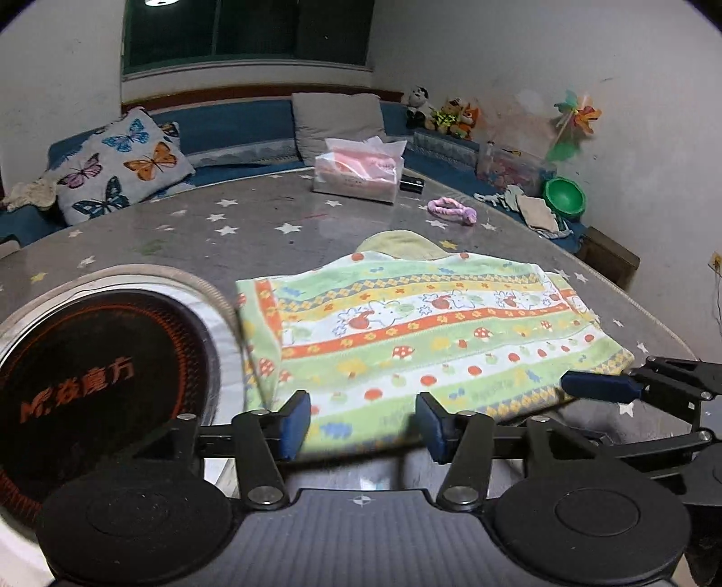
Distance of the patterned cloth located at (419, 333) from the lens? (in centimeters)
About 22.7cm
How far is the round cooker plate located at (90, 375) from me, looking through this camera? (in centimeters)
About 18.6cm
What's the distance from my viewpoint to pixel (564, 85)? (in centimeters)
About 128.6cm
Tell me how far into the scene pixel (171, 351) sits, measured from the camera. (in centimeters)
About 21.7cm
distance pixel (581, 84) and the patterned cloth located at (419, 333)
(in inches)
About 77.7in
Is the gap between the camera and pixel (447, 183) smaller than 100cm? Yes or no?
No
